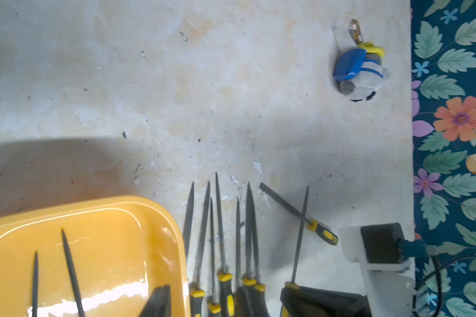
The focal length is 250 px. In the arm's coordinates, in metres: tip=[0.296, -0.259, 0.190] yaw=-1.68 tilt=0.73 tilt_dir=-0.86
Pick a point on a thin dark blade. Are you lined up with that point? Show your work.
Thin dark blade: pixel (67, 252)
Where the gripper would land if it went straight down: (210, 298)
Offset right in the image ≈ -0.040 m
Offset up in the image ≈ -0.026 m (as if seen from straight overhead; perspective puts the point's pixel above the landing spot)
Image right, in the arm's axes = (cos(yaw), sin(yaw)) = (cos(-1.68), sin(-1.68)) = (-0.109, -0.994)
Image up, in the arm's axes = (-sin(yaw), cos(yaw)) = (0.994, -0.109)
Move = offset right * image right + offset up * image up = -0.040 * (-0.109, -0.994) + (-0.026) * (0.994, -0.109) = (-0.021, 0.043) m
Goal = tip + move = (0.296, -0.259) + (-0.021, 0.043) = (0.275, -0.216) m
Distance to move = sqrt((-0.021)^2 + 0.043^2) = 0.048 m
Lined up (within 0.02 m)? 0.048 >= 0.02, so no
